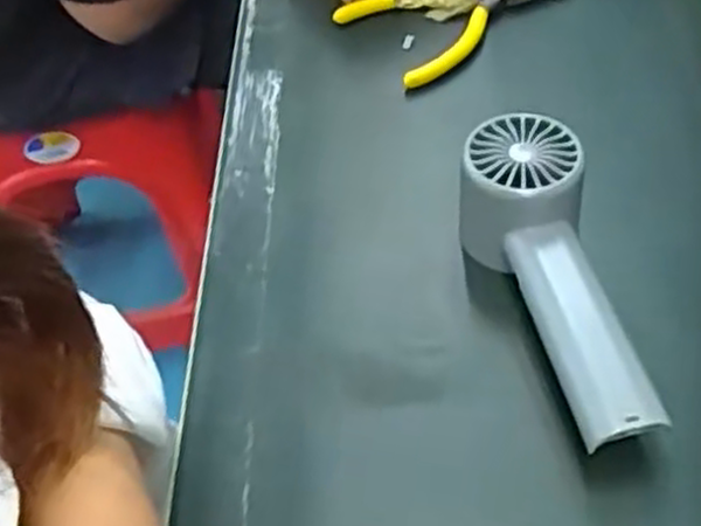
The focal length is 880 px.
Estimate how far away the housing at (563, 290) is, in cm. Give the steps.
Opposite edges: (494, 117), (600, 450)
Actual size ≈ 14.9 cm
Apparent size = sqrt((600 - 494)^2 + (450 - 117)^2) = 349 px
Distance from the camera = focal length * actual size / apparent size = 880 * 14.9 / 349 = 37.6 cm
